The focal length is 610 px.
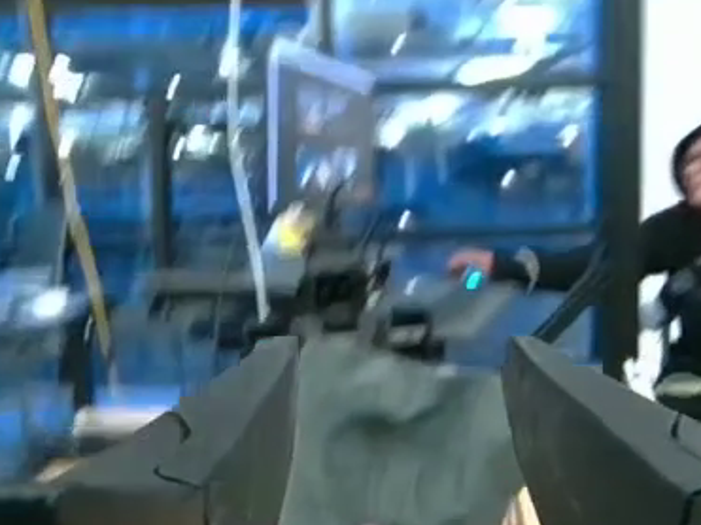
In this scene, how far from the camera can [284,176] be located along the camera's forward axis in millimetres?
1300

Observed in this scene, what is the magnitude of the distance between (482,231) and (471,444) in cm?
295.3

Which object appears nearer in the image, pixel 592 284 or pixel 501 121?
pixel 592 284

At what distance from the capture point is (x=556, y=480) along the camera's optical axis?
8.0 cm

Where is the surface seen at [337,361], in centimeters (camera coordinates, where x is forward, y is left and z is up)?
(42.1, 0.9, -6.8)

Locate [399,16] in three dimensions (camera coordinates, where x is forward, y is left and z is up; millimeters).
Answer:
(3184, -255, 1286)

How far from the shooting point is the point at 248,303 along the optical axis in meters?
1.285

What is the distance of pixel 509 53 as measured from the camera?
3.110m

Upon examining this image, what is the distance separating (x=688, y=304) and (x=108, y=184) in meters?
2.792

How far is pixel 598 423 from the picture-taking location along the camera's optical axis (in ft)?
0.237

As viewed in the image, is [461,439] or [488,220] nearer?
[461,439]

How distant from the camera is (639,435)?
6.9 centimetres

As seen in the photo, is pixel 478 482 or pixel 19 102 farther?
pixel 19 102

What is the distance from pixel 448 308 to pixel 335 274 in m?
0.715

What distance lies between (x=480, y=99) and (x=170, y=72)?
5.195ft

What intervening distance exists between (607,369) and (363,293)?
358 mm

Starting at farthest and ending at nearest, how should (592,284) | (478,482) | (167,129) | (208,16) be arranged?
(208,16) → (167,129) → (592,284) → (478,482)

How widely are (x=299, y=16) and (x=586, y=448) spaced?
3.306m

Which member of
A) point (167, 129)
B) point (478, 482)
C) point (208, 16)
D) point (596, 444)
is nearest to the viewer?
point (596, 444)

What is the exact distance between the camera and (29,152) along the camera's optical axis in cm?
304.3

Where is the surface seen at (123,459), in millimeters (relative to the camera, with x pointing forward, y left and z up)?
(61, 23, -20)

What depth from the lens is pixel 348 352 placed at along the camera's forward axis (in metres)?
0.429

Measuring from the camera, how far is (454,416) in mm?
414
